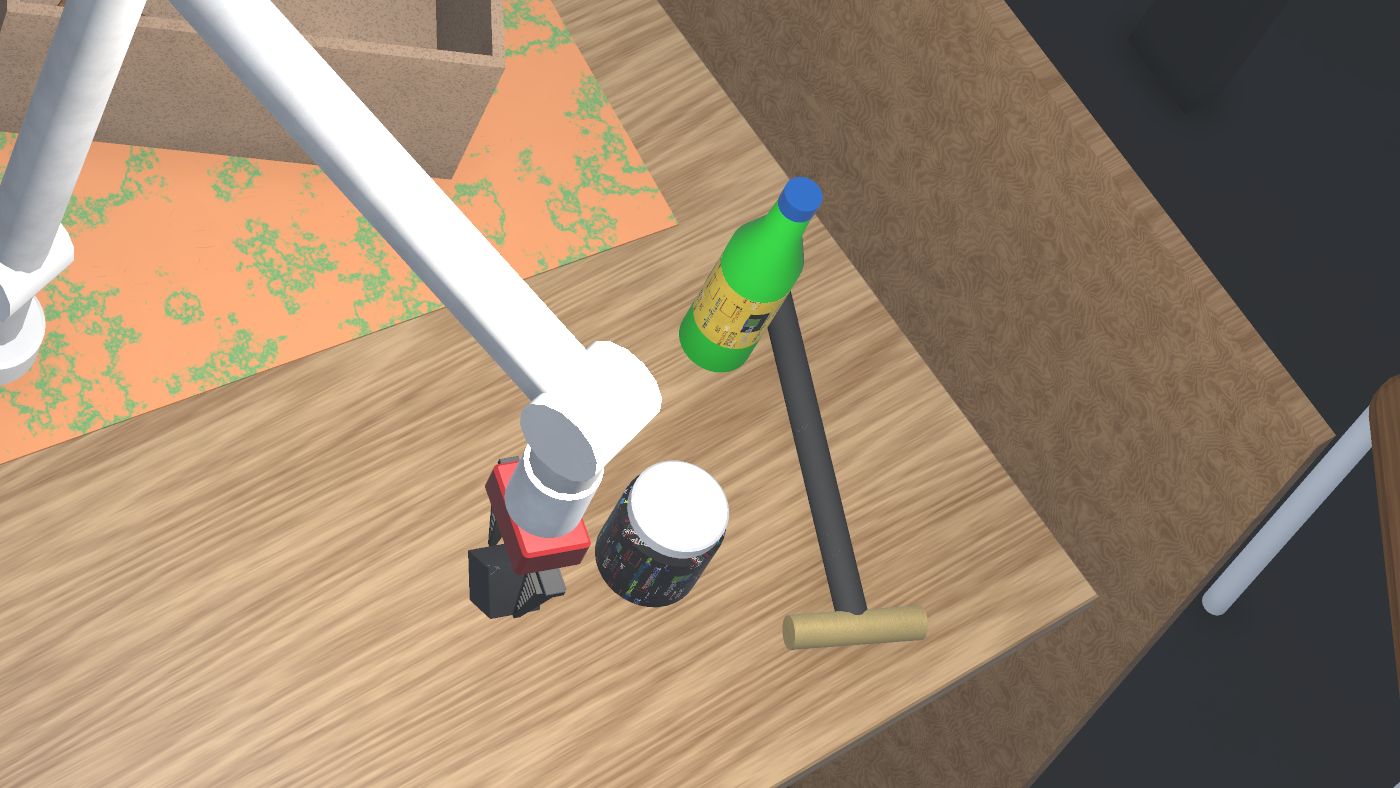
- straight-line distance the jar at (662, 534) to the hammer at (828, 516): 0.19 meters
- straight-line distance the bottle at (750, 281) to the point at (141, 218): 0.47 meters
- straight-line distance the point at (834, 598) to the point at (776, 285): 0.25 meters
